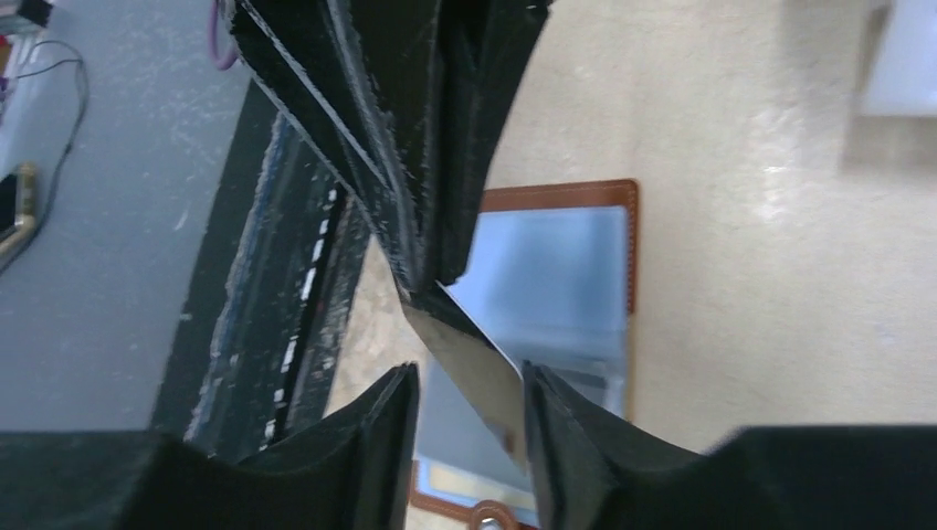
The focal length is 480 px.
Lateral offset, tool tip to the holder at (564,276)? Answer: Just about 40 millimeters right.
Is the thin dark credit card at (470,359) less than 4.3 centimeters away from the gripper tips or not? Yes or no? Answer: yes
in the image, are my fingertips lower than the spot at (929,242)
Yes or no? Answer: Yes.
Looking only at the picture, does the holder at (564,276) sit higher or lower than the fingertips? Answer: The holder at (564,276) is higher in the picture.
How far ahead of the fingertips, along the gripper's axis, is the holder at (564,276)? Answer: It's 59 millimeters.
